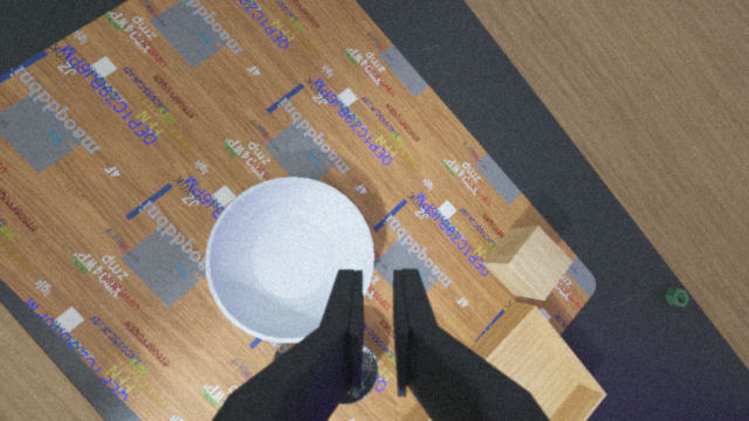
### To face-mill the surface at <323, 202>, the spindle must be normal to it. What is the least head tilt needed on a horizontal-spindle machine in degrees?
around 40 degrees

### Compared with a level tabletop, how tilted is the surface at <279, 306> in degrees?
around 38 degrees

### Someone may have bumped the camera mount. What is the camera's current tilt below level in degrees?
around 76 degrees

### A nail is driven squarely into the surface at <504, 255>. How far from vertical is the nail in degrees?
around 90 degrees

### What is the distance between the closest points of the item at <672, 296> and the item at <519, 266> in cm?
around 17.4 cm

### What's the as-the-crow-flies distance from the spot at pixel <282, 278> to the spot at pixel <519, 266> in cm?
around 22.1 cm

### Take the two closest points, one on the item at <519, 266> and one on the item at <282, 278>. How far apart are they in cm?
around 12.6 cm

